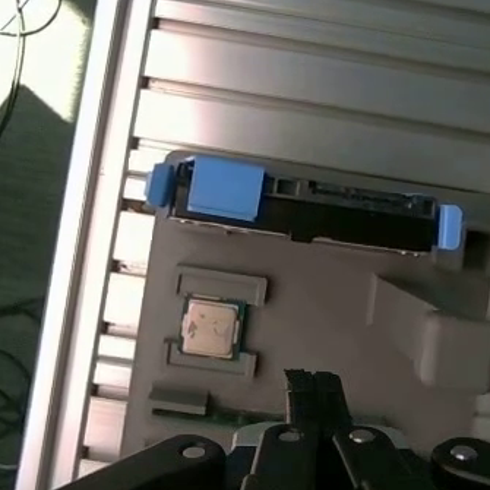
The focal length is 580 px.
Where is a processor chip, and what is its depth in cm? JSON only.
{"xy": [212, 328], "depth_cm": 35.1}
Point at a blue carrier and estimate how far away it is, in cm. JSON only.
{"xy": [227, 189], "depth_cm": 21.5}
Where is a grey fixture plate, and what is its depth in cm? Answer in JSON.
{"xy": [313, 274], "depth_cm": 36.6}
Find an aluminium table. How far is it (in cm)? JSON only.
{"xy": [416, 10], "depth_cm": 38.4}
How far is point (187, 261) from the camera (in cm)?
36.3
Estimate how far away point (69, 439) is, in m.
0.37
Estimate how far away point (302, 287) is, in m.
0.36
